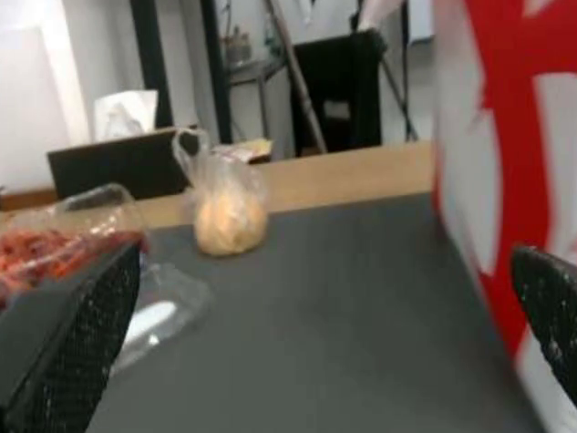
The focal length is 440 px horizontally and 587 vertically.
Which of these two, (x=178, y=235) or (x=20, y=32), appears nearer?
(x=178, y=235)

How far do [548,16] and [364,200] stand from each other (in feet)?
1.219

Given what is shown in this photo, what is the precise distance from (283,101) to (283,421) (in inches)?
83.20

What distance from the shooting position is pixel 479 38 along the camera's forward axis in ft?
0.807

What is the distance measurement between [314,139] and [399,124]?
19.50 inches

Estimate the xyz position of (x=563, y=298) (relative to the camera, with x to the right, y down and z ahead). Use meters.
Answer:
(0.061, 0.014, 0.097)

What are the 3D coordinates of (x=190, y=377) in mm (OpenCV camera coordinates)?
(-67, 84, 302)

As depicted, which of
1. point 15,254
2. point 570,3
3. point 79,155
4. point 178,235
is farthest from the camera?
point 79,155

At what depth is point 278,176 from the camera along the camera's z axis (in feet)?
2.346

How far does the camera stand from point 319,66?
8.543 feet

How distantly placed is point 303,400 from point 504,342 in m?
0.120

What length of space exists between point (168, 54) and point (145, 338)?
0.824 metres

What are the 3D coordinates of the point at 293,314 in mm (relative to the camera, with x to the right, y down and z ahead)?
(4, 59, 348)

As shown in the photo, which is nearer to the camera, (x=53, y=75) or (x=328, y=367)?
(x=328, y=367)

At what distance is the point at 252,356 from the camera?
0.311m

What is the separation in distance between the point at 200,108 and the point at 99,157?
588mm

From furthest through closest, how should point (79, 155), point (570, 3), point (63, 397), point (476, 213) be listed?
point (79, 155) → point (476, 213) → point (570, 3) → point (63, 397)

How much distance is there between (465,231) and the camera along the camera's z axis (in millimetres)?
301

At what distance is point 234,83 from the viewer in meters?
1.812

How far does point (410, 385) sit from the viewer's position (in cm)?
26.1

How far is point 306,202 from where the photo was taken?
576 mm

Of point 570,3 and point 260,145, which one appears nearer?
point 570,3

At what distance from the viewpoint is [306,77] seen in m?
2.642
